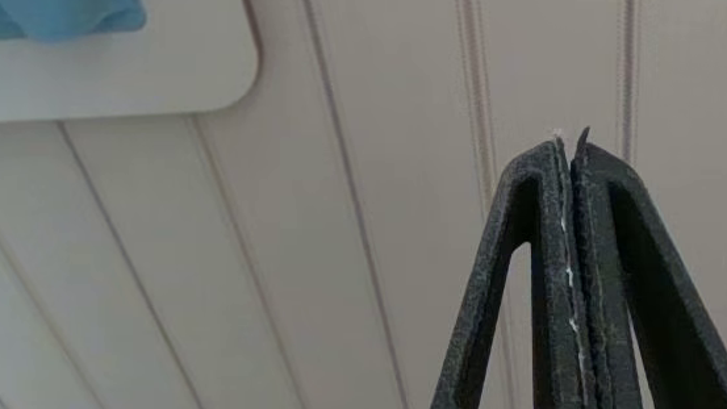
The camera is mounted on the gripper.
1. Depth to the surface at <275, 249>, please. In millimetres, please.
885
2. The surface at <176, 237> or the surface at <297, 392>, farther from camera?
surface at <297, 392>
3. I'd like the distance from the camera to the surface at <456, 183>. In millimetres, please.
799
4. Estimate the camera's range to the surface at <685, 55>. In millimetres, please.
679
5. Can you estimate how far the surface at <685, 55> is from the surface at <297, 392>? In millimetres, please.
601
6. Quick one: depth of the surface at <205, 80>? In millimetres, please.
740
